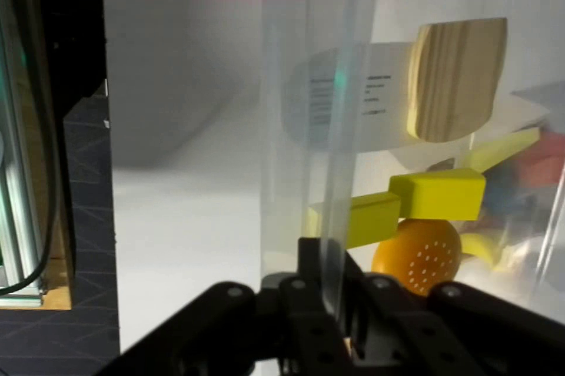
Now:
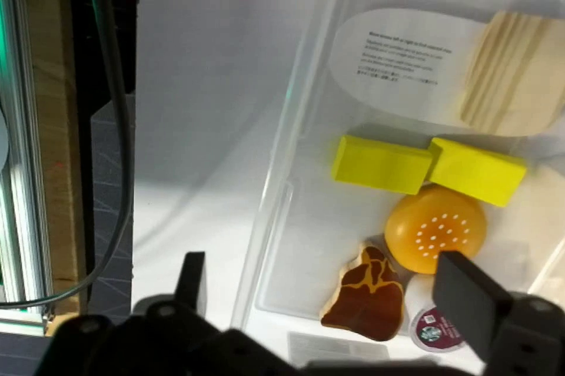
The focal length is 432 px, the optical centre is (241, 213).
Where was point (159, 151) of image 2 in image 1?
[129, 144]
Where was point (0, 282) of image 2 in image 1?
[0, 264]
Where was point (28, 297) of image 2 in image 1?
[26, 274]
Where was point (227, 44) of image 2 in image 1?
[171, 65]
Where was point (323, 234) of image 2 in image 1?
[254, 195]
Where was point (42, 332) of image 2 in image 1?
[40, 305]
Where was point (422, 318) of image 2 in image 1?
hidden
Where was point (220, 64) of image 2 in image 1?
[168, 79]
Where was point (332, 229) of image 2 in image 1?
[261, 191]
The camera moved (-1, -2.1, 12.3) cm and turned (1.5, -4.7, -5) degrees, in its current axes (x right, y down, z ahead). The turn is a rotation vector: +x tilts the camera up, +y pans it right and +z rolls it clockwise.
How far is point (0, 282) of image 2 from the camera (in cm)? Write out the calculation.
Match in image 1: (0, 264)
Lens distortion: small
Corrected for the turn = (0, 264) rotated by (-1.5, 4.7, 5) degrees = (40, 254)
Disparity in x = 40 − 0 = 40 px
Pixels from centre = 40 − 241 = -201 px
Depth = (focal length × move right − pixels from centre × move ahead) / disparity = (432 × (-1) − (-201) × 12.3) / 40 = (-432 − (-2472.3)) / 40 = 2040.3 / 40 = 51.0 cm
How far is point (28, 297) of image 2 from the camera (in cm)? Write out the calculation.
Match in image 1: (26, 274)
Lens distortion: small
Corrected for the turn = (26, 274) rotated by (-1.5, 4.7, 5) degrees = (63, 266)
Disparity in x = 63 − 28 = 35 px
Pixels from centre = 63 − 241 = -178 px
Depth = (focal length × move right − pixels from centre × move ahead) / disparity = (432 × (-1) − (-178) × 12.3) / 35 = (-432 − (-2189.4)) / 35 = 1757.4 / 35 = 50.2 cm
